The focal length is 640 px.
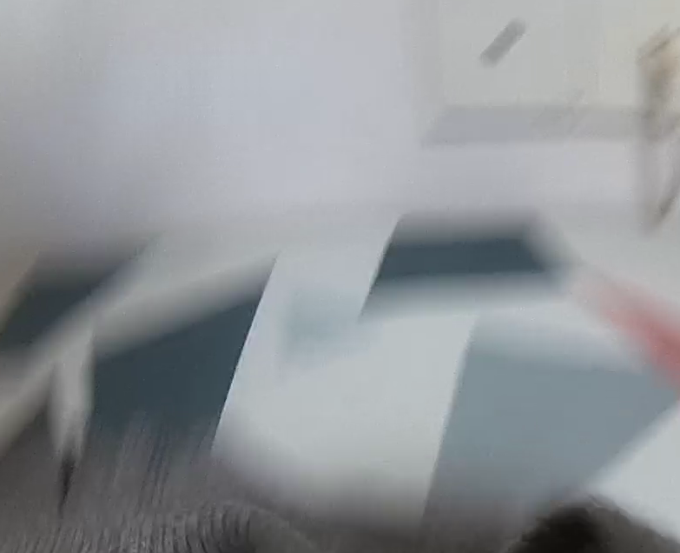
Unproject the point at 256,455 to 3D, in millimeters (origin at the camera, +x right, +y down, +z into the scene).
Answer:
(-35, 72, 260)

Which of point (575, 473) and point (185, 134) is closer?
point (575, 473)

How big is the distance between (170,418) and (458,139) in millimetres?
221

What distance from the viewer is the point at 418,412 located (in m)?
0.263

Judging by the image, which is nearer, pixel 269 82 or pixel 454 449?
pixel 454 449

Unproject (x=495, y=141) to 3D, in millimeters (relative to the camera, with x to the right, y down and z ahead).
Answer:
(87, -81, 366)

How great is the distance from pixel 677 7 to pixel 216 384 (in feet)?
1.019

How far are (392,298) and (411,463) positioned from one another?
110mm

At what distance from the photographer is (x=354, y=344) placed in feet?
1.007

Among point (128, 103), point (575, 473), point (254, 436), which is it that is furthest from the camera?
point (128, 103)

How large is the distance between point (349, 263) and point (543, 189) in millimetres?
124

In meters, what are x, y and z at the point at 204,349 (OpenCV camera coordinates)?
(-0.070, 0.035, 0.329)

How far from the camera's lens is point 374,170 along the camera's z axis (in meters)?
0.390

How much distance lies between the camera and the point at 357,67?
0.357 metres

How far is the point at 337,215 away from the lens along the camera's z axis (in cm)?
41.0

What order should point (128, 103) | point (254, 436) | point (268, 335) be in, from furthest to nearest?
point (128, 103) > point (268, 335) > point (254, 436)

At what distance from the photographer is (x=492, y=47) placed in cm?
33.6

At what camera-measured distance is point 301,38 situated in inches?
13.91

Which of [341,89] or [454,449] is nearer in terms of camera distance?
[454,449]

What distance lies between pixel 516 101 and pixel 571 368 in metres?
0.162

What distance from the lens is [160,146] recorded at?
0.402 m

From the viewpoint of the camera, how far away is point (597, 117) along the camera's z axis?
34.4 cm

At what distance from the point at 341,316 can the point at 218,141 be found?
0.479 feet
